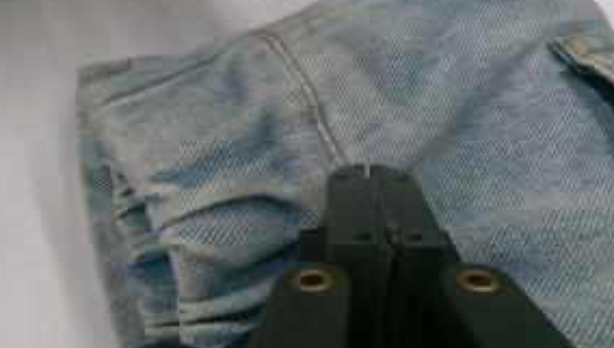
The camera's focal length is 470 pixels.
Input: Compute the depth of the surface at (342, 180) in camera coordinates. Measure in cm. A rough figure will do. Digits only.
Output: 10
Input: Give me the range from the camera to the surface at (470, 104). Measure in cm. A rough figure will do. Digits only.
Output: 13
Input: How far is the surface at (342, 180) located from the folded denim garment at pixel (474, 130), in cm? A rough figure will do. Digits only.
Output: 5
